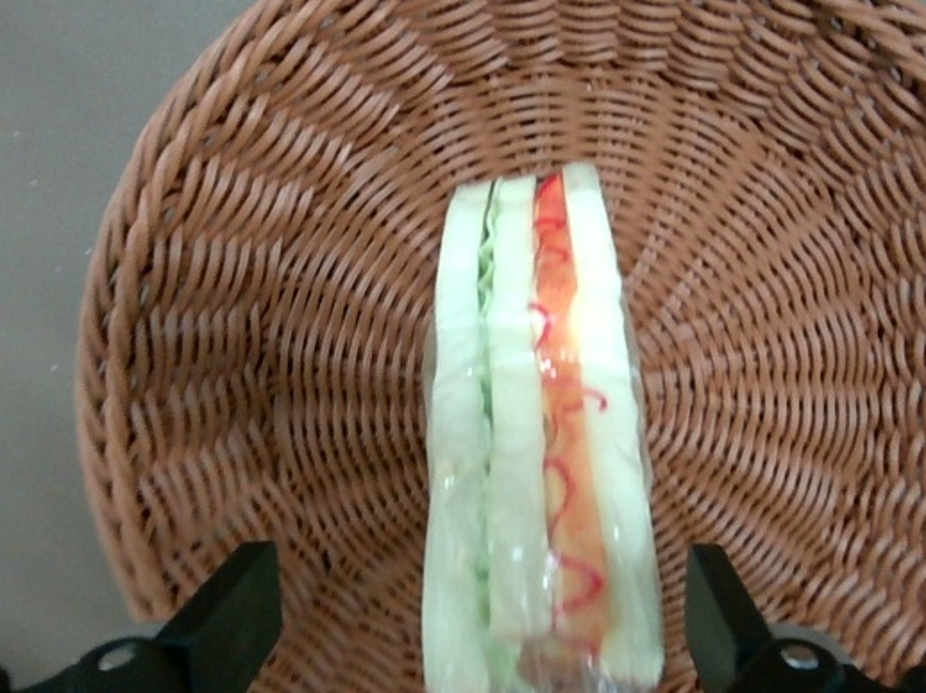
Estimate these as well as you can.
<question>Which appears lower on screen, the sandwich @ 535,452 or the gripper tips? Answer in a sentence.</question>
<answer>The gripper tips are lower in the 2D image.</answer>
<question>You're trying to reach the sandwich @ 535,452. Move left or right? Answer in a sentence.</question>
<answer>I'd say right.</answer>
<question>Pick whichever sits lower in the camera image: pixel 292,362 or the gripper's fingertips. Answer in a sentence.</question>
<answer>The gripper's fingertips are lower in the camera image.</answer>
